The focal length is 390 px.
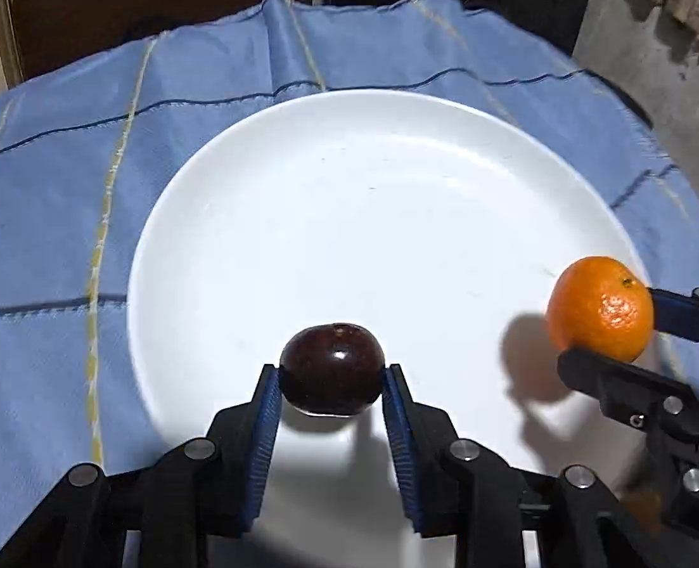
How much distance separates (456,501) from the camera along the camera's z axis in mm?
67

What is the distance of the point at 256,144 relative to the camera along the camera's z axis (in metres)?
0.197

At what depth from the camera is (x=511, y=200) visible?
0.226m

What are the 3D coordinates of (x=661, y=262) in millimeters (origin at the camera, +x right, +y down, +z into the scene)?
(216, -14, 205)

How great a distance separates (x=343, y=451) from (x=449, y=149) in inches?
7.34

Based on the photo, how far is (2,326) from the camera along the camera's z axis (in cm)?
15.2

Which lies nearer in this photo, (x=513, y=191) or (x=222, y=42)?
(x=513, y=191)

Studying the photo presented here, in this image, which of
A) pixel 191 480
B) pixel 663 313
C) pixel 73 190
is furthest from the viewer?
pixel 73 190

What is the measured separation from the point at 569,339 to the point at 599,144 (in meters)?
0.256

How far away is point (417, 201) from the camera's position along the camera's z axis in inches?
8.55

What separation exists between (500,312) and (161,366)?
157 millimetres

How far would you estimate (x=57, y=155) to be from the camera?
221 millimetres

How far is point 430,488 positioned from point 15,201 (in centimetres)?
29.9

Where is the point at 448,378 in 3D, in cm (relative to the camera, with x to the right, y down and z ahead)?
(4.5, 4.2, 16.8)

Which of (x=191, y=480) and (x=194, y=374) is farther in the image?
(x=194, y=374)

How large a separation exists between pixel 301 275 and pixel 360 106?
0.375 ft

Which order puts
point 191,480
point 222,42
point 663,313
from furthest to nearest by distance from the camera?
point 222,42 > point 663,313 > point 191,480

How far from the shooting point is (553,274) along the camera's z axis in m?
0.202

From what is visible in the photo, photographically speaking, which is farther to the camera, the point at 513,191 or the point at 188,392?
the point at 513,191

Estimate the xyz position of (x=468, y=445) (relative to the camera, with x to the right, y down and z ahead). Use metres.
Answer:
(0.027, 0.036, 0.078)

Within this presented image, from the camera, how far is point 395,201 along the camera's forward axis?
215mm

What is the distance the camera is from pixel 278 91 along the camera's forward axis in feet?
0.883

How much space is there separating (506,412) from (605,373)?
5.9cm
